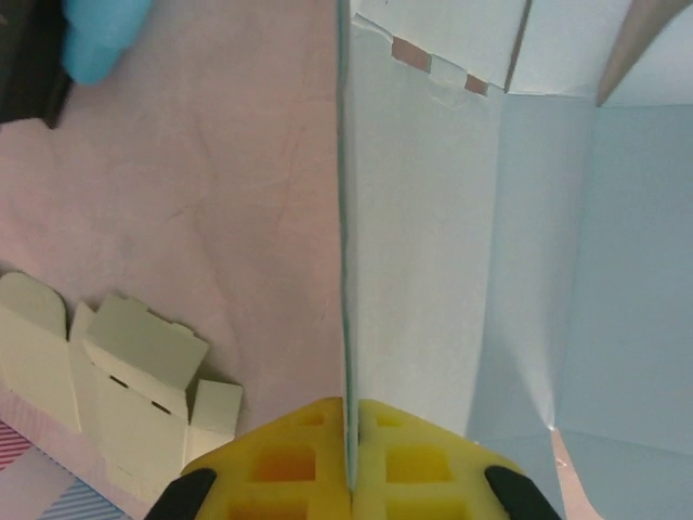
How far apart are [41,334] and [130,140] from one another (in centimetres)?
23.8

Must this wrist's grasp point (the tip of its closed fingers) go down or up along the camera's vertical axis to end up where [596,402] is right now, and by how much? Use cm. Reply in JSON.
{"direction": "down", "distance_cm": 3.3}

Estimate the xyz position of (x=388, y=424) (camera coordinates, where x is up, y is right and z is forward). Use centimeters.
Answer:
(-3.0, 0.9, 7.8)

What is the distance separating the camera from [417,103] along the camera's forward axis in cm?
18.7

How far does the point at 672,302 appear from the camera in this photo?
0.567 ft

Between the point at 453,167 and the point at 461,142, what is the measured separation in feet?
0.037

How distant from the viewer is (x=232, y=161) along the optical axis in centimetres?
24.3

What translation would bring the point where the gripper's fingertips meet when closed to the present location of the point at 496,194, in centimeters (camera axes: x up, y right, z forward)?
(6.4, 6.6, 9.3)

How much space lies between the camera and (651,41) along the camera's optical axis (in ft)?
0.460

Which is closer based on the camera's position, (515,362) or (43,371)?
(515,362)

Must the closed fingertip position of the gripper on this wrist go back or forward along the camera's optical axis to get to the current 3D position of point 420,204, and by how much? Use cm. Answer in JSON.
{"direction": "forward", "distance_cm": 11.0}

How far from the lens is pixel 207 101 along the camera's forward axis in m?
0.231

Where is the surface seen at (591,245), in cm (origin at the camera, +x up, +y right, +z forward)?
(0.7, 10.5, 17.7)

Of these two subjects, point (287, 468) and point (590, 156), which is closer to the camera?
point (287, 468)

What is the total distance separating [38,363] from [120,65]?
1.079ft

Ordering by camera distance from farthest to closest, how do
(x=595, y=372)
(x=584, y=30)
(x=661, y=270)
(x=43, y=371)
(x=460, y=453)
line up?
(x=43, y=371)
(x=595, y=372)
(x=661, y=270)
(x=584, y=30)
(x=460, y=453)

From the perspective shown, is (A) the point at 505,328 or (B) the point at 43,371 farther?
(B) the point at 43,371

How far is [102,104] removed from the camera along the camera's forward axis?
260 mm

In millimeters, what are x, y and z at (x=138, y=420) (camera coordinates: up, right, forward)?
(-141, -180, 373)

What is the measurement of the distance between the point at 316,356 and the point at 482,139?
0.584ft

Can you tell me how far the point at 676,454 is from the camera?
0.635 feet

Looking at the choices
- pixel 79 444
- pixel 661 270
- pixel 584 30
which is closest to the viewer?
pixel 584 30

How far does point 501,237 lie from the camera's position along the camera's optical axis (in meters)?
0.191

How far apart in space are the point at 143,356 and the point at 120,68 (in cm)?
20.3

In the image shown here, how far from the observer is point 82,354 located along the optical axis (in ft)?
1.239

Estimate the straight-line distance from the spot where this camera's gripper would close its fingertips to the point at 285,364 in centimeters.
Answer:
22.1

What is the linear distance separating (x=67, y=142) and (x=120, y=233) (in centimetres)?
6.9
